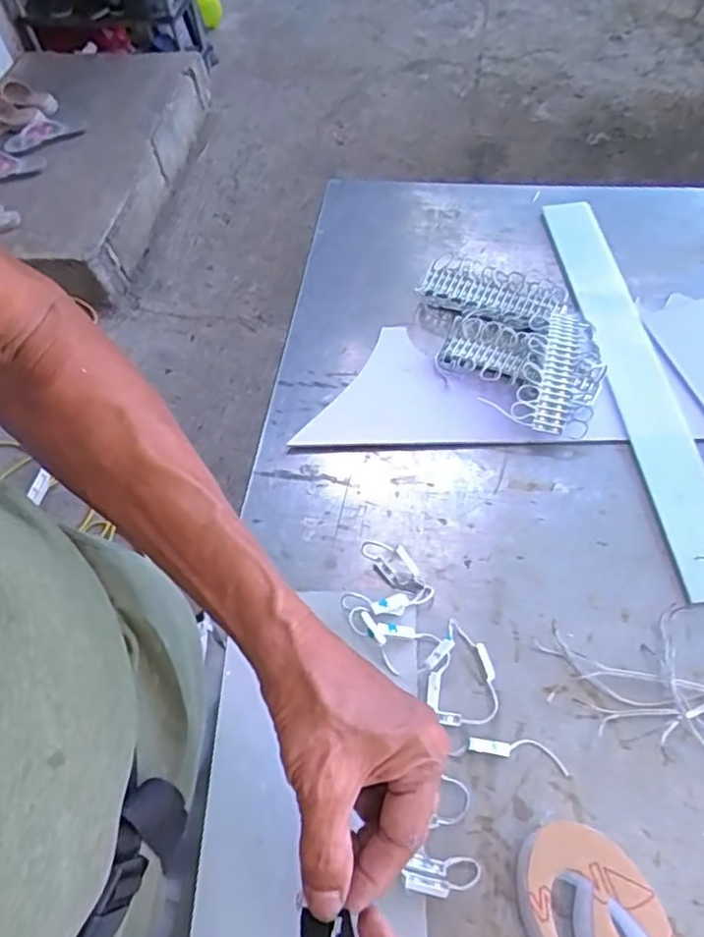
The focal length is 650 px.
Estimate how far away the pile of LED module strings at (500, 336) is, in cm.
60.4
